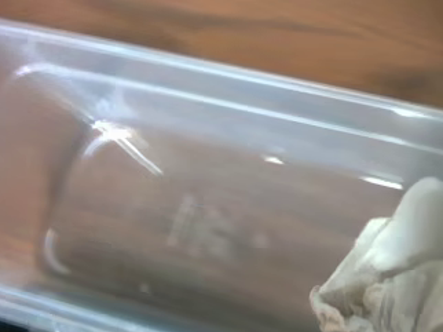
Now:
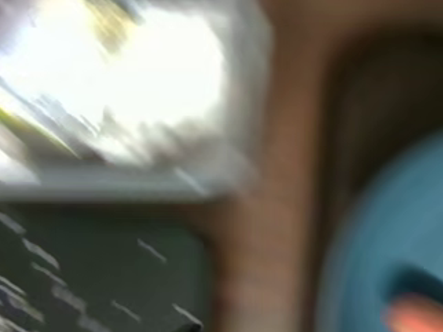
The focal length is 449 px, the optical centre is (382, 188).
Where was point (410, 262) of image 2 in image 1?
out of view
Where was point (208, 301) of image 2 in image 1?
out of view
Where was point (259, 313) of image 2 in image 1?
out of view
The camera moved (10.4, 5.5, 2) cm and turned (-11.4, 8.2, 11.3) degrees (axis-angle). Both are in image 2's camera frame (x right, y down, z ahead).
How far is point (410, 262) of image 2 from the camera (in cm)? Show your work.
In image 1: out of view, so can't triangulate
Depth ≈ 26.0 cm
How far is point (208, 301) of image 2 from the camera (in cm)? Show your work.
In image 1: out of view, so can't triangulate
Depth ≈ 25.5 cm
